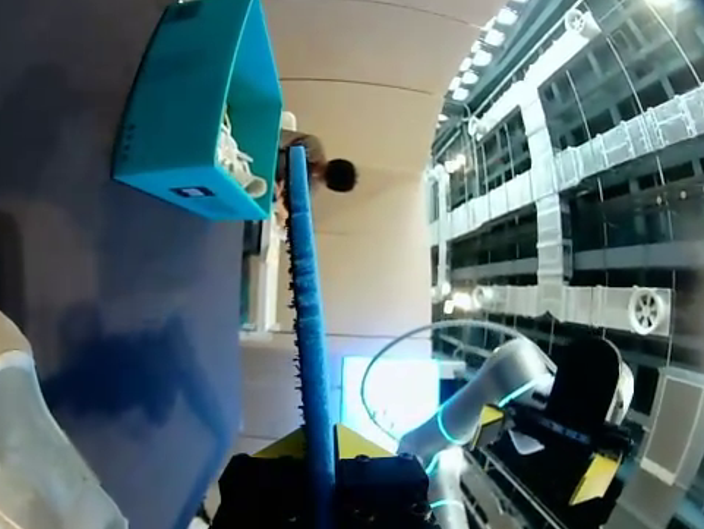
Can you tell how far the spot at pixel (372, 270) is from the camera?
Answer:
244.3 centimetres
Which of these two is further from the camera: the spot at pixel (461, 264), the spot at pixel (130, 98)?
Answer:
the spot at pixel (461, 264)
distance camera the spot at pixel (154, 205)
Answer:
39.1 centimetres
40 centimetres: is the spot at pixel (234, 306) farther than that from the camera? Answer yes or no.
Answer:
yes
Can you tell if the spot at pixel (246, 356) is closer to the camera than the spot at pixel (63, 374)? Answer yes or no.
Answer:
no
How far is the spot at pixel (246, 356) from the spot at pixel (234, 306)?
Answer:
143.3 centimetres
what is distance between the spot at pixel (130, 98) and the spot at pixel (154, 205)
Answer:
17.2 centimetres
